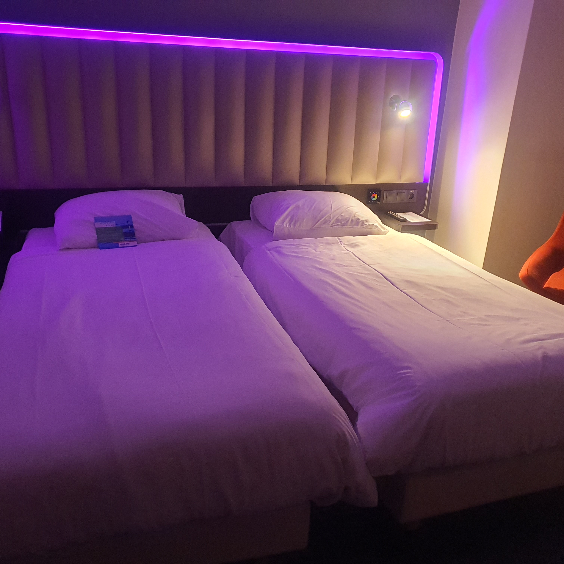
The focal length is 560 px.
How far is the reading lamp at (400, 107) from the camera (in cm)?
328.3
